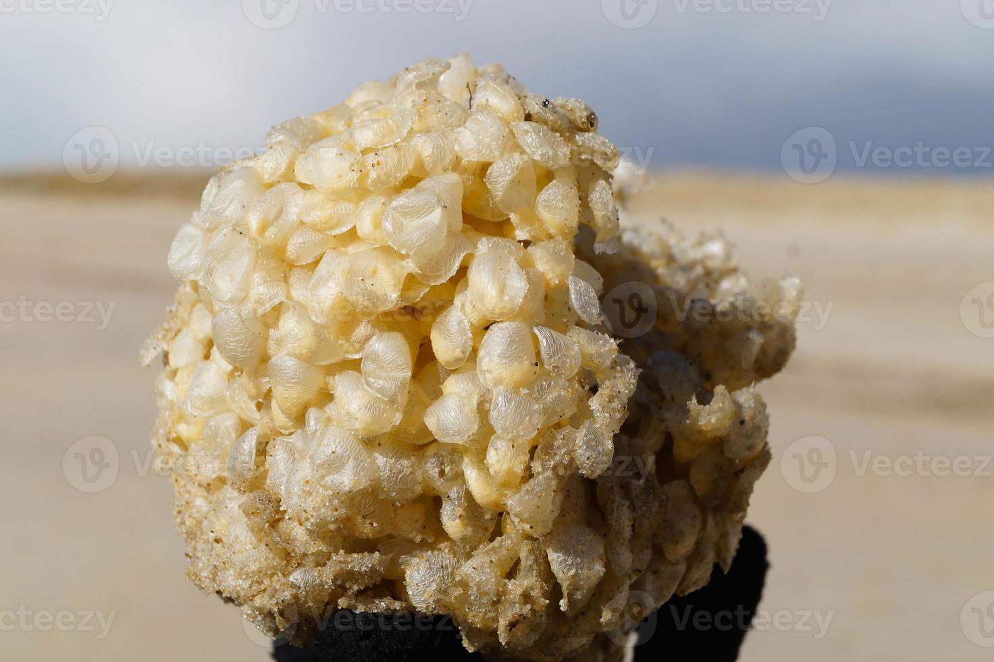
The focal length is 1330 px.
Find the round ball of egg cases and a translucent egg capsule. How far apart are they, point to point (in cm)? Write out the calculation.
Round ball of egg cases: pixel (412, 374), depth ≈ 19.2 cm
Translucent egg capsule: pixel (423, 215), depth ≈ 18.4 cm
Offset across the image ≈ 2.2 cm
Depth offset = 19.2 - 18.4 = 0.8 cm
Distance = sqrt(offset across the image^2 + depth offset^2) = sqrt(2.2^2 + 0.8^2) = 2.3 cm
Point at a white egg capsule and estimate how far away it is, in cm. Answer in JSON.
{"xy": [507, 356], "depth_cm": 18.3}
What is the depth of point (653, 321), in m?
0.241
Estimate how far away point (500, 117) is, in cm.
19.8
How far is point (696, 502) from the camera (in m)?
0.222
